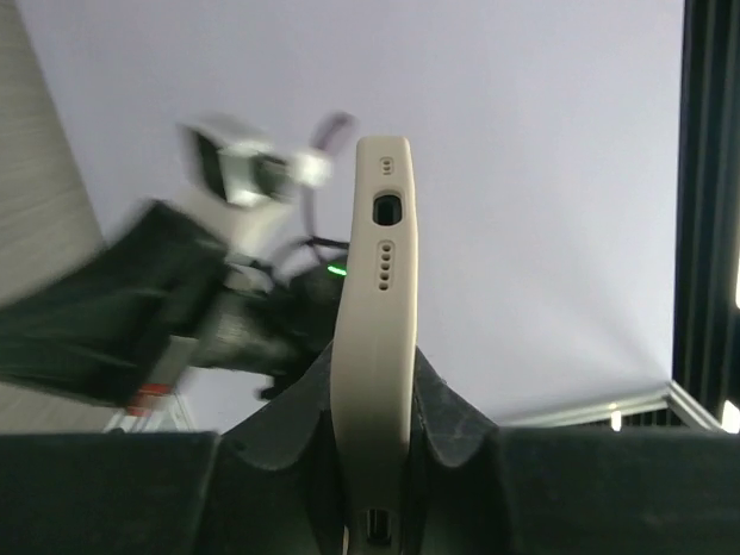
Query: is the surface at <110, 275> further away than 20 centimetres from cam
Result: Yes
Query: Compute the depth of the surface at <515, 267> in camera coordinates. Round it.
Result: 89 centimetres
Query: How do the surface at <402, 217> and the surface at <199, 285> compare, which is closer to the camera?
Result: The surface at <402, 217>
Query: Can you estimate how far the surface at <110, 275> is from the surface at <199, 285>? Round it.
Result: 4 centimetres
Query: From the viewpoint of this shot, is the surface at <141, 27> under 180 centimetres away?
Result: Yes
